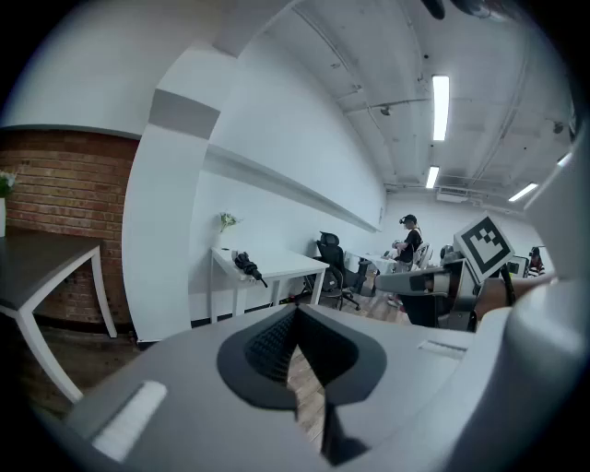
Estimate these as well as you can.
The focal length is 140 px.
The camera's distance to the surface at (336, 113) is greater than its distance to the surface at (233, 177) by 2.2 feet.
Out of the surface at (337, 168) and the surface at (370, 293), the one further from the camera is the surface at (370, 293).
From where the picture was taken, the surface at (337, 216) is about 7.6 feet away.
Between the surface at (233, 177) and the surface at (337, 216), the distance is 5.8 feet.
